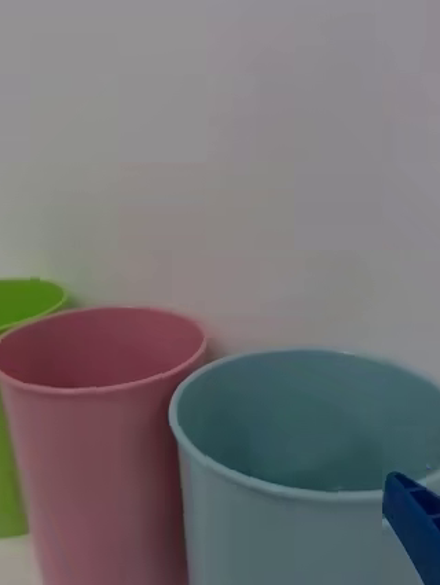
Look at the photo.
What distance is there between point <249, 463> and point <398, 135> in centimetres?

~24.1 centimetres

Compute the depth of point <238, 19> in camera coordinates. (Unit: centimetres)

~37.4 centimetres

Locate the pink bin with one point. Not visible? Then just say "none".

<103, 488>

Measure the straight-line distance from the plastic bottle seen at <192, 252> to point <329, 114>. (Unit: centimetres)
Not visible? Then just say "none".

none

